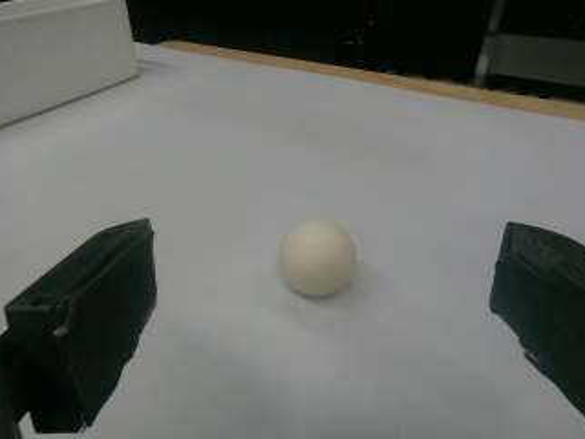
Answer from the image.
(1) What's the 3D distance point (55, 335) to point (202, 127)?
A. 72.8 cm
B. 152.1 cm
C. 16.7 cm
D. 34.9 cm
Solution: D
(2) What's the 3D distance point (578, 171) to point (202, 182)?
A. 49.1 cm
B. 28.6 cm
Solution: B
(3) What's the 3D distance point (75, 417) to point (52, 42)?
A. 14.0 cm
B. 82.3 cm
C. 45.6 cm
D. 25.3 cm
Solution: C
(4) From the camera, how far is point (55, 335)?
A. 24.0 cm
B. 11.8 cm
C. 2.9 cm
D. 5.8 cm
Solution: D
(5) Ranking point (75, 417) and point (236, 289) by distance from the camera, which comes out farther?
A. point (75, 417)
B. point (236, 289)
Solution: B
(6) Does point (202, 182) or point (202, 127) sit farther from the camera?
A. point (202, 127)
B. point (202, 182)
Solution: A
(7) Point (578, 171) or point (52, 42), farther from camera?
A. point (52, 42)
B. point (578, 171)
Solution: A
